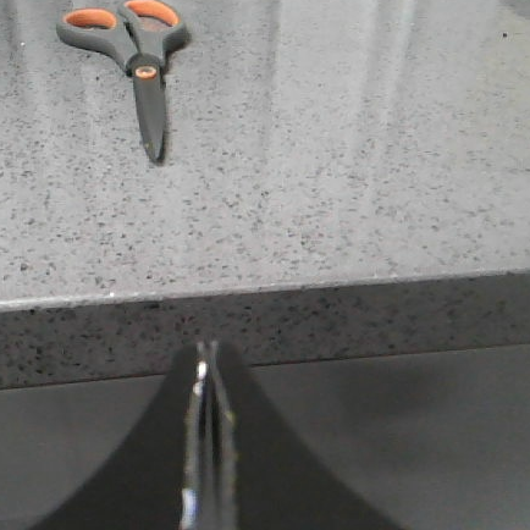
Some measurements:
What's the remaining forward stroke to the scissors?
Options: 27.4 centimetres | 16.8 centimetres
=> 27.4 centimetres
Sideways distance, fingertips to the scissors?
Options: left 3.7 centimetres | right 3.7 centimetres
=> left 3.7 centimetres
